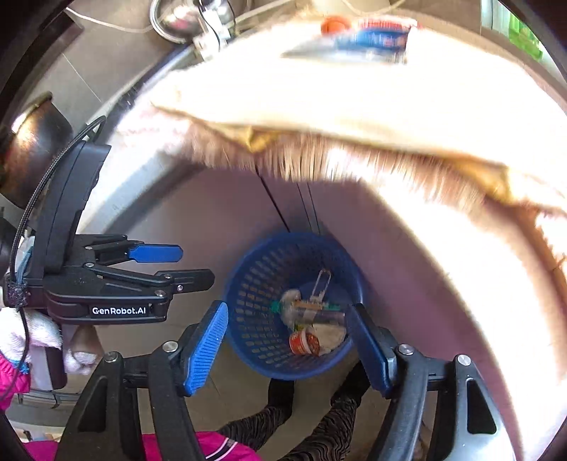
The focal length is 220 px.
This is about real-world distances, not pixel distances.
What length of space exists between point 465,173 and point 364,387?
830 millimetres

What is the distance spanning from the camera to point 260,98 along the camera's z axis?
144 millimetres

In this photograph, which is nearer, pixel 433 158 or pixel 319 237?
pixel 433 158

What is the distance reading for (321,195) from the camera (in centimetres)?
28.2

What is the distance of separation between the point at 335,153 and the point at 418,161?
0.158ft

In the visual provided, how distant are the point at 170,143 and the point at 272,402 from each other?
0.899m

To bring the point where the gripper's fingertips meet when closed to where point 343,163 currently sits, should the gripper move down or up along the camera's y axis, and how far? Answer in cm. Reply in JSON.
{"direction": "up", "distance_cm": 8.2}

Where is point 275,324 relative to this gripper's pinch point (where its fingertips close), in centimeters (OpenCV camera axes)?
(-2.5, 15.6, 37.8)

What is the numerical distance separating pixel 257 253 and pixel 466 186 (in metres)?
0.370

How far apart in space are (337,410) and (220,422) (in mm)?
605

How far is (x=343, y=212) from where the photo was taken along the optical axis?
24.1 centimetres

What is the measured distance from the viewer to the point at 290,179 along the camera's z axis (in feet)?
0.472

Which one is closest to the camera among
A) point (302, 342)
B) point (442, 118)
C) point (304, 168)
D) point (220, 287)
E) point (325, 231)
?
point (442, 118)

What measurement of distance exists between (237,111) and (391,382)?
19.9 cm

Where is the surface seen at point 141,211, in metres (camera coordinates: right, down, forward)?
(-0.192, -0.046, 0.242)

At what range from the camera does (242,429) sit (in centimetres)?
42.3

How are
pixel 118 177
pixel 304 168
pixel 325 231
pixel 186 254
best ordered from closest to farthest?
pixel 304 168 → pixel 118 177 → pixel 186 254 → pixel 325 231

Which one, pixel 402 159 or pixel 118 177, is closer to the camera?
pixel 402 159

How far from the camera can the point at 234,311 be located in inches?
15.73

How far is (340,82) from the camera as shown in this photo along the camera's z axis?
0.119 m

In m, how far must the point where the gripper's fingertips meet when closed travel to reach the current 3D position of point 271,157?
0.106

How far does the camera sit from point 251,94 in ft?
0.492

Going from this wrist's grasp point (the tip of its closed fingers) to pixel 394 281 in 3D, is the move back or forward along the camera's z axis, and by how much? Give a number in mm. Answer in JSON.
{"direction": "forward", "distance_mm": 73}

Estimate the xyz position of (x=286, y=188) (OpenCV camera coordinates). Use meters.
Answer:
(0.002, -0.101, 0.371)

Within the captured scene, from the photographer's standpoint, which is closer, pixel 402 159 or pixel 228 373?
pixel 402 159

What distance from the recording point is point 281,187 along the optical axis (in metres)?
0.362

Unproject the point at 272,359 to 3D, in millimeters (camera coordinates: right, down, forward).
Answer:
(-25, 215, 372)
